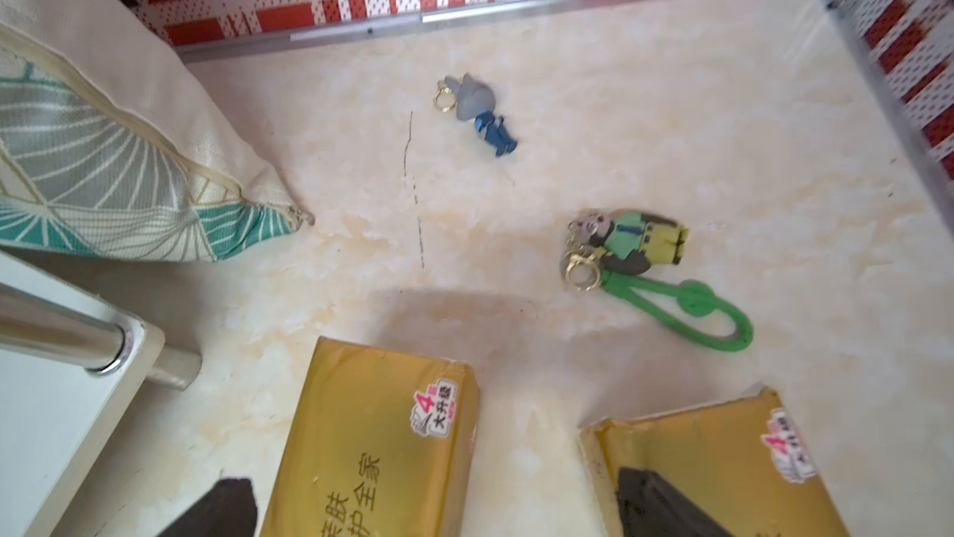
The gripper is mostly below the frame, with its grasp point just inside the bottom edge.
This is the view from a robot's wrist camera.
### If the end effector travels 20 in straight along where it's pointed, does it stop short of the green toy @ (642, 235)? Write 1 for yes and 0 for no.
0

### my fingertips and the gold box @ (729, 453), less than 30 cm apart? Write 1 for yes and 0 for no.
1

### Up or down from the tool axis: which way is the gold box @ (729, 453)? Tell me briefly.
The gripper should go down.

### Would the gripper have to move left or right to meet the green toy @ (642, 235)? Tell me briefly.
The green toy @ (642, 235) lies to the gripper's right.

